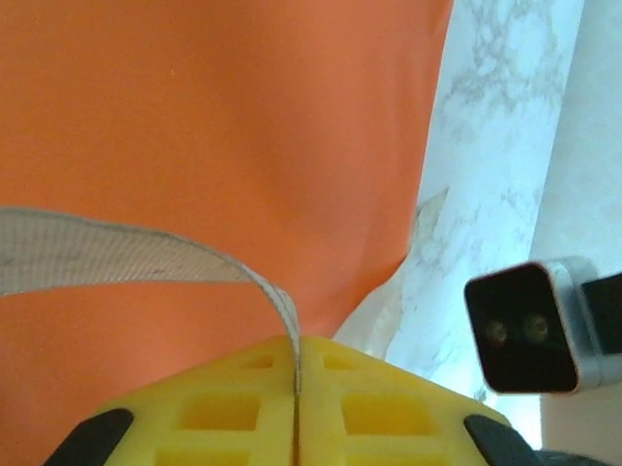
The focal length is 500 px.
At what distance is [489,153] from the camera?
0.40m

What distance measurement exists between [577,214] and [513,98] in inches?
11.86

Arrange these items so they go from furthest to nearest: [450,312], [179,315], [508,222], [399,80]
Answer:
[508,222] → [450,312] → [399,80] → [179,315]

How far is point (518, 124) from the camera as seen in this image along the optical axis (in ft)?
1.48

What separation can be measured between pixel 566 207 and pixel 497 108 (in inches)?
13.08

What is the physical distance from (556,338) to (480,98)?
233mm

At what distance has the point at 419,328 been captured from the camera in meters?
0.35

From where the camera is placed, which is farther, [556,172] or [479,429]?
[556,172]

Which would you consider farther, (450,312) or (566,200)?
(566,200)

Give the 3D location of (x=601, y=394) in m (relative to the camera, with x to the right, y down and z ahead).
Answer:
(0.091, 0.050, 0.159)

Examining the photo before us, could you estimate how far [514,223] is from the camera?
1.740 feet

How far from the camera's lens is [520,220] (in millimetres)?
552

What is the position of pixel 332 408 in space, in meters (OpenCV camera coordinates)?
(0.003, 0.024, 0.068)

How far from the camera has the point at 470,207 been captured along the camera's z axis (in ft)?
1.26

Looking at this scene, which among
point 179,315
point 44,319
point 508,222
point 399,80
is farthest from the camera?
point 508,222

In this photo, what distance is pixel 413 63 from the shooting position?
0.641ft

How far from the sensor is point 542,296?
0.16 m

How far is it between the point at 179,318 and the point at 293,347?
0.07 metres

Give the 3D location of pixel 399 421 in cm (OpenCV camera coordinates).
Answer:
(1.3, 2.7, 7.4)

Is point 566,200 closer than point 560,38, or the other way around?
point 560,38

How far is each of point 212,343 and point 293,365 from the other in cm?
7.9

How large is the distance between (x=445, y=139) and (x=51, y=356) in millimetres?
258

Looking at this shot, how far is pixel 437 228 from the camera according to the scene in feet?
1.10
